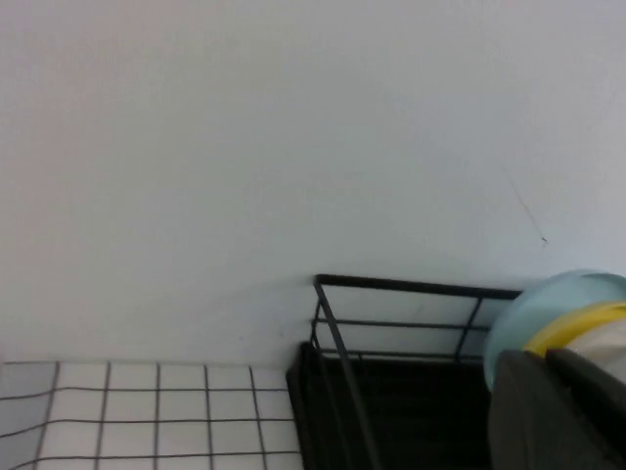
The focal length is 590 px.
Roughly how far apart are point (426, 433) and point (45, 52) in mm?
495

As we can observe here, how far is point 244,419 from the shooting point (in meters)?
0.60

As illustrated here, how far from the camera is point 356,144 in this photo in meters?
0.52

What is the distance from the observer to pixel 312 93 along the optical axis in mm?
486

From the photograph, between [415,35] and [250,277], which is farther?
[250,277]

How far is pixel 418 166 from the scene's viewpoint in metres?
0.55

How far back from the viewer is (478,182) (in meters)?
0.57

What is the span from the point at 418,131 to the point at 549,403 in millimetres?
454

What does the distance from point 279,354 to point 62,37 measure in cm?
39.0

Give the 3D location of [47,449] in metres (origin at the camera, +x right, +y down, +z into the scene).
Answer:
(-0.232, 0.181, 0.520)

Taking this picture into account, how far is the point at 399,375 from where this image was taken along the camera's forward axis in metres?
0.69

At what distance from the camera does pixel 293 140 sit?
50.9cm

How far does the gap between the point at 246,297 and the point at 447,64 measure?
0.30 m

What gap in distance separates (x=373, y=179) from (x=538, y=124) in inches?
6.15

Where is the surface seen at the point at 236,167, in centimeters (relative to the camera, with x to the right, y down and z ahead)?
(-6.9, -6.4, 51.6)

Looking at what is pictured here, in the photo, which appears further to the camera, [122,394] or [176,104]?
[122,394]

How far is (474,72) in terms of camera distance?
500 millimetres

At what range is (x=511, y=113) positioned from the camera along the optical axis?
0.53m

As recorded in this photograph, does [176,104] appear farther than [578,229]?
No

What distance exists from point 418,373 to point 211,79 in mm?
419

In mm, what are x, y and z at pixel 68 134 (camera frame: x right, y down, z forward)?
(-195, -84, 474)
